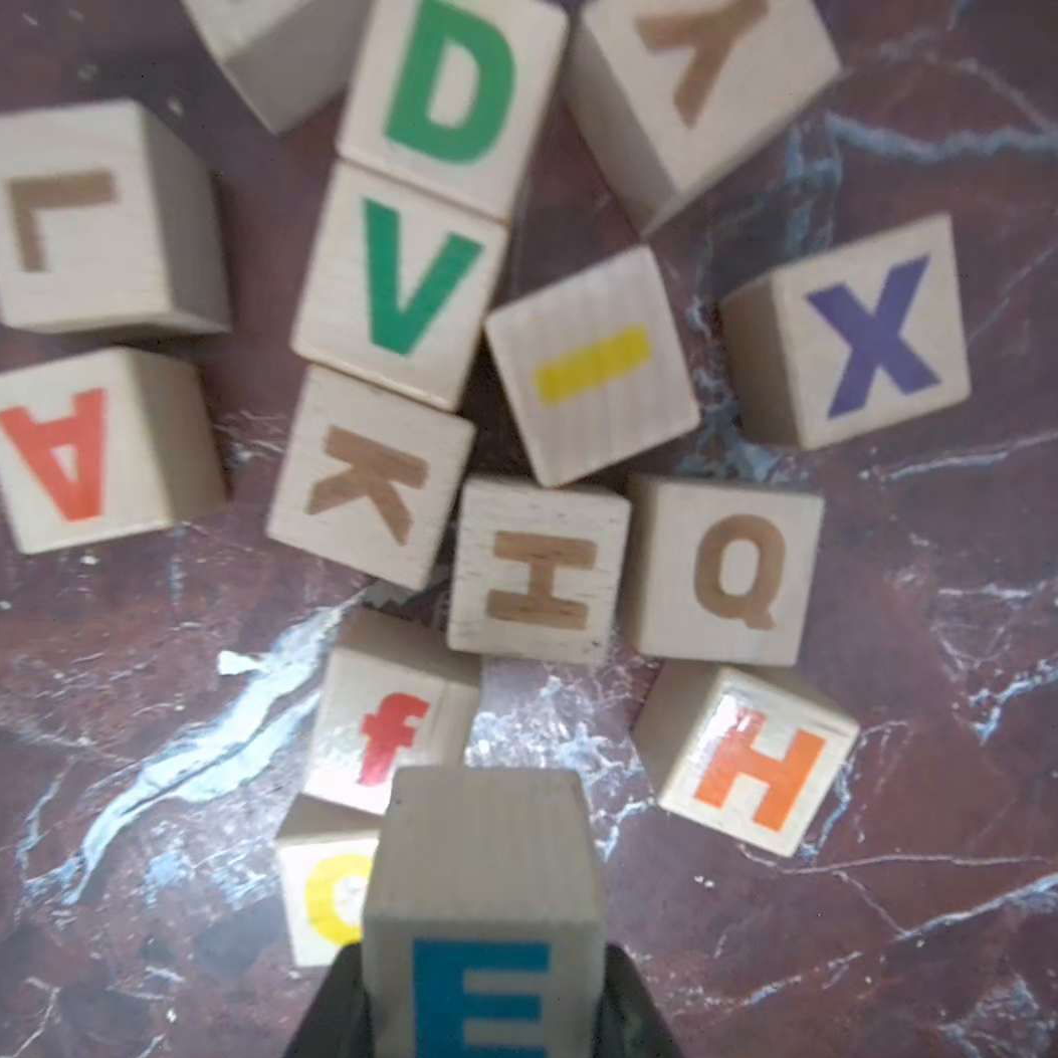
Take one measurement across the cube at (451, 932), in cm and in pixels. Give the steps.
Physical size ≈ 2.9 cm
Opposite edges: (364, 931), (604, 936)
Size in the image = √((604 − 364)² + (936 − 931)²) = 240 px
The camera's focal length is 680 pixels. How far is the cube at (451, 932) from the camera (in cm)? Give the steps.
Depth = focal length × physical size ÷ size in the image = 680 × 2.9 ÷ 240 = 8.2 cm
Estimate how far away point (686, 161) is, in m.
0.11
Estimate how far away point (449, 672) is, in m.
0.13
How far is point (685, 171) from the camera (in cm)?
10.9
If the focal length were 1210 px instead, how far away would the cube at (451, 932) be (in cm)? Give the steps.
Depth = focal length × physical size ÷ size in the image = 1210 × 2.9 ÷ 240 = 14.6 cm
